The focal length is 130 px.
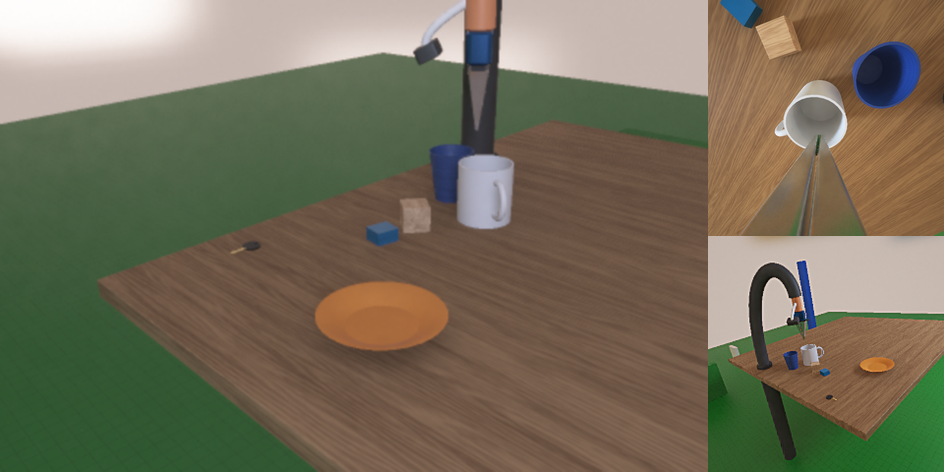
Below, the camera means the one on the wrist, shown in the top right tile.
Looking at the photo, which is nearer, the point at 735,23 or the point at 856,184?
the point at 735,23

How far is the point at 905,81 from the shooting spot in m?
0.176

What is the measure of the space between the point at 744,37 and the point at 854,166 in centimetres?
35.3

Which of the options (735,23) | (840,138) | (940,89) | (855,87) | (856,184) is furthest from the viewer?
(856,184)

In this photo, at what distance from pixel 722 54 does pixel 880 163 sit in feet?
1.326

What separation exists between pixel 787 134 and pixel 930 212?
20.76 inches

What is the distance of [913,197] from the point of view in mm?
389

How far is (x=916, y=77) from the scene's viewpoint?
157mm

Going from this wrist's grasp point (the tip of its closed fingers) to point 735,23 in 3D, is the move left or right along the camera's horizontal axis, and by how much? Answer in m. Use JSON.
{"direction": "left", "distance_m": 0.138}

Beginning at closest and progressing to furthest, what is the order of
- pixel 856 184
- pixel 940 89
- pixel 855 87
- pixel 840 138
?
pixel 855 87 → pixel 840 138 → pixel 940 89 → pixel 856 184

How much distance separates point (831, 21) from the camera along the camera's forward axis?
207mm

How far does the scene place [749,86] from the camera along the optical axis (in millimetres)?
256

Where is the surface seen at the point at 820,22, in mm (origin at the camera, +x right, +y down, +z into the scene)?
(-8, -149, 208)

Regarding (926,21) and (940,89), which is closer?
(926,21)

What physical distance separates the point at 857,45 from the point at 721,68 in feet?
0.811

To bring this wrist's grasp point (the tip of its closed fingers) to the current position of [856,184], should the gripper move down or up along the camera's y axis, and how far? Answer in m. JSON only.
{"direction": "down", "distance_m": 0.169}

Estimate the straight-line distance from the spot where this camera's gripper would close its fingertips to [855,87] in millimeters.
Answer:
79

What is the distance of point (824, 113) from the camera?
0.894 feet

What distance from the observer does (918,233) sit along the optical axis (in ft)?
1.564

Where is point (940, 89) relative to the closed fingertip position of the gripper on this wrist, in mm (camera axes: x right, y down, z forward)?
(222, -70, 122)

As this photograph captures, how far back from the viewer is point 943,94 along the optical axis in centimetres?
25.2

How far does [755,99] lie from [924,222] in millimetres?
633

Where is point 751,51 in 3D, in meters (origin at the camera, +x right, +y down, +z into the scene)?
(-0.127, -0.114, 0.229)

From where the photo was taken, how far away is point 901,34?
0.212 meters

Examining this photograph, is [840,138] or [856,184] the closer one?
[840,138]

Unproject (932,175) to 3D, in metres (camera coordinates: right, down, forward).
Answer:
(0.279, 0.151, 0.348)

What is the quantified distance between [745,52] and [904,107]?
0.313 metres
